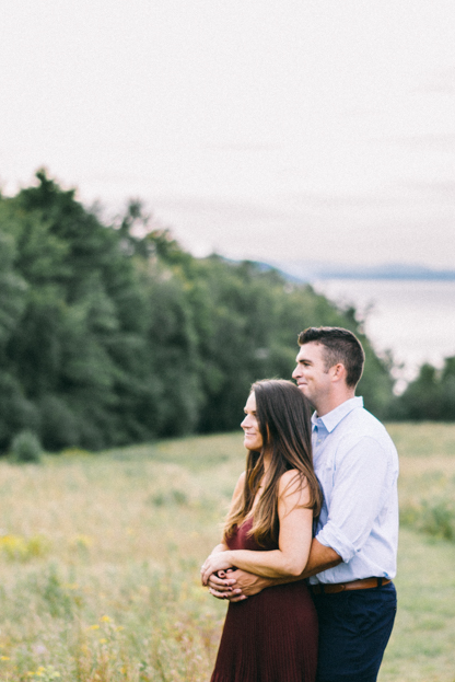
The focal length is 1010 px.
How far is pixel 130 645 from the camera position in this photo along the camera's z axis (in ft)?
25.2

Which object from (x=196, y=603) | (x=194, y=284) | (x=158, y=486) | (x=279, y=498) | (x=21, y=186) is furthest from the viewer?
(x=194, y=284)

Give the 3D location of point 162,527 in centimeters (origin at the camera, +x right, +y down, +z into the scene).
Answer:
(-106, 303, 1663)

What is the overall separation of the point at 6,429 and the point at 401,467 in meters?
24.4

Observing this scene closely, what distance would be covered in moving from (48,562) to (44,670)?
6.01 m

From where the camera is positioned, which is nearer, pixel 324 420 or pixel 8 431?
pixel 324 420

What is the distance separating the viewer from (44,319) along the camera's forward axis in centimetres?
5422

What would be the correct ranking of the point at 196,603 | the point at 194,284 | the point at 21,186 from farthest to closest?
1. the point at 194,284
2. the point at 21,186
3. the point at 196,603

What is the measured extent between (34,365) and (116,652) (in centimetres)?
4908

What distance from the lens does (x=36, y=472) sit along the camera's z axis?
27.6 m

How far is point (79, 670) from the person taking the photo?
6.92 metres

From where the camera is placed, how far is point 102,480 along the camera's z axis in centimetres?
2657

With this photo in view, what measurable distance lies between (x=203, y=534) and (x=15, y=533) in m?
2.79

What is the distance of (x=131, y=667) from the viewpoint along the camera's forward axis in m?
6.97

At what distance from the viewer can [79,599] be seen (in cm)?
997

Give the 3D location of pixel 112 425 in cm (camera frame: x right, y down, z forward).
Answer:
(-692, 505, 6120)

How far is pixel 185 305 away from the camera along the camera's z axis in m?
71.1

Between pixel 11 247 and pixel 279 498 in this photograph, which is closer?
pixel 279 498

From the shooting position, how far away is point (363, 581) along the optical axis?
13.7 ft

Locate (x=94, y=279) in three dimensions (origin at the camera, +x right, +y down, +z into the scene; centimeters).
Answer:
(-820, -379, 6269)

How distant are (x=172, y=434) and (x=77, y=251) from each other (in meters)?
15.4

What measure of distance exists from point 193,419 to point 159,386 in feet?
18.3

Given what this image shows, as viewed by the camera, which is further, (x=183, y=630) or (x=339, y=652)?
(x=183, y=630)
